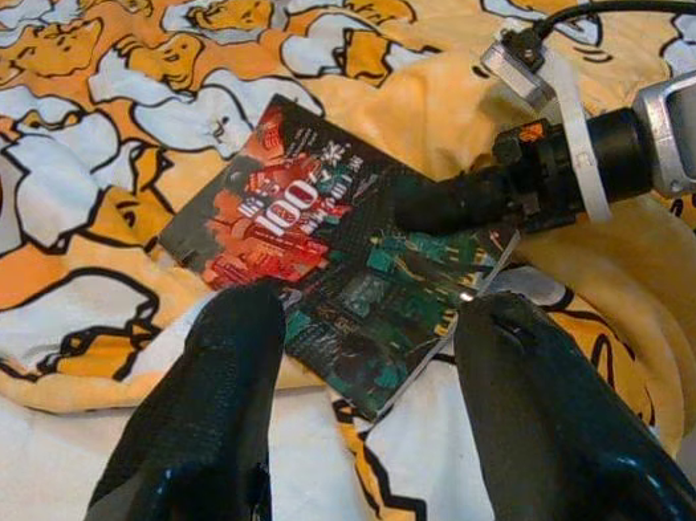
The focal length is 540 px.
| viewer distance to the point at column 472, row 12 (centimetres) | 65.0 |
| the point at column 520, row 145 to the point at column 572, row 214 dist (centimetres) | 4.5 |
| the point at column 256, row 218 depth (from camera) (centimetres) | 35.0 |
| the point at column 342, row 39 vs the point at column 526, row 175 nearer camera | point at column 526, row 175 |
| the point at column 572, row 214 depth (from camera) (centimetres) | 28.6 |
| the point at column 382, row 508 z distance from camera (centimetres) | 25.4 |
| camera depth of the point at column 520, row 145 (centimetres) | 28.3 |
